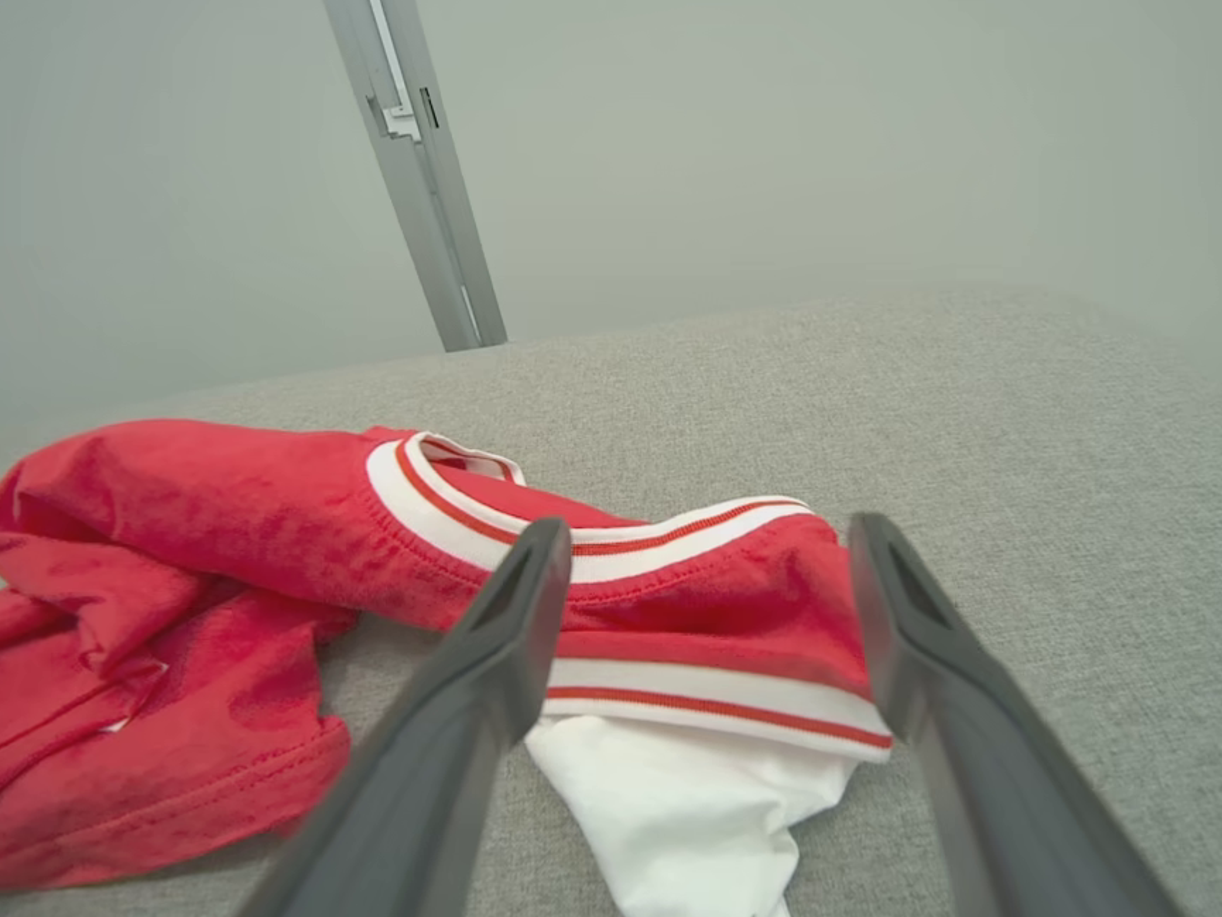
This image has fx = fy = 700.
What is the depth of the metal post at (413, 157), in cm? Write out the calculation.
Physical size ~ 7.4 cm
Opposite edges: (380, 166), (454, 146)
Apparent size = sqrt((454 - 380)**2 + (166 - 146)**2) = 77 px
Distance from the camera = focal length * physical size / apparent size = 700 * 7.4 / 77 = 67.3 cm
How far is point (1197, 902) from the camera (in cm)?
15.8
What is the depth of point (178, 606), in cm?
22.0
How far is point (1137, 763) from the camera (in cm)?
18.5
